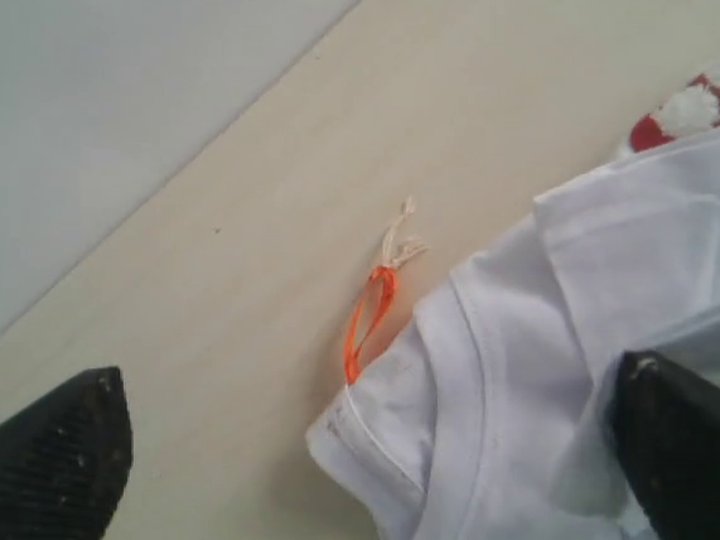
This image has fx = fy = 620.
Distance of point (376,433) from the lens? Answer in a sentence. Its depth is about 22.0 cm.
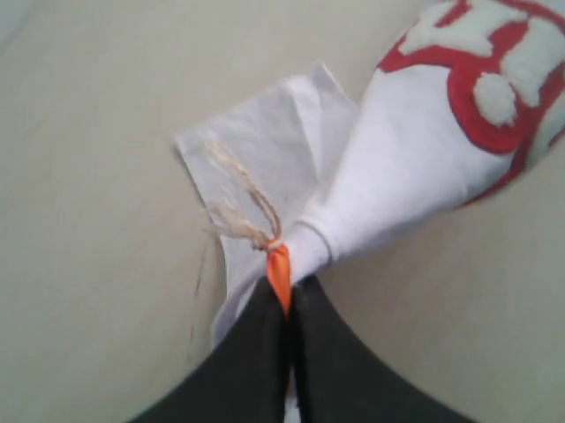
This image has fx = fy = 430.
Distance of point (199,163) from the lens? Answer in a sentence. Its depth is about 43.6 cm.
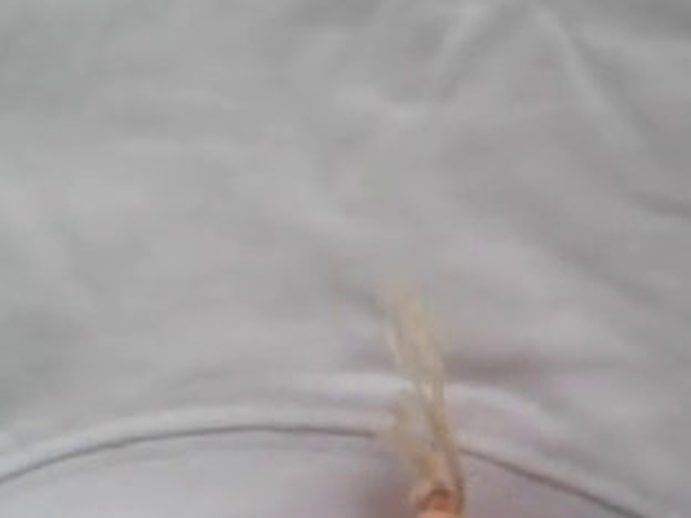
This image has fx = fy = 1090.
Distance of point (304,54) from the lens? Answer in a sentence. Its depth is about 16.8 cm.
